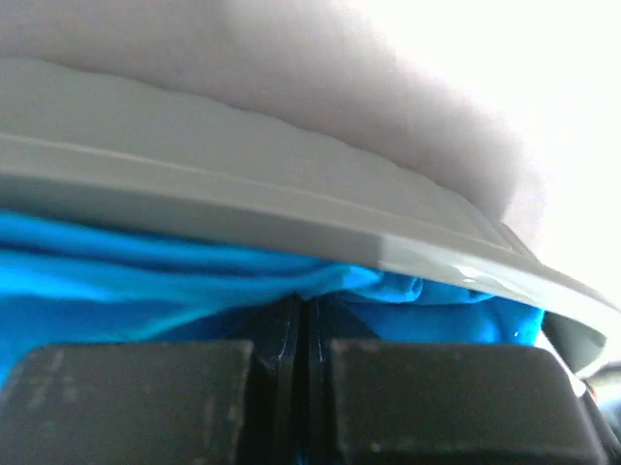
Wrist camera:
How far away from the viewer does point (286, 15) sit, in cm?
9.1cm
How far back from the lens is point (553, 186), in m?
0.157m
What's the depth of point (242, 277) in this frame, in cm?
9.1cm
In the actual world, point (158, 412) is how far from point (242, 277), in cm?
6.0cm
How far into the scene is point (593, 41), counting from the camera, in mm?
109mm
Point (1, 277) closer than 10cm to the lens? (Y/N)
Y
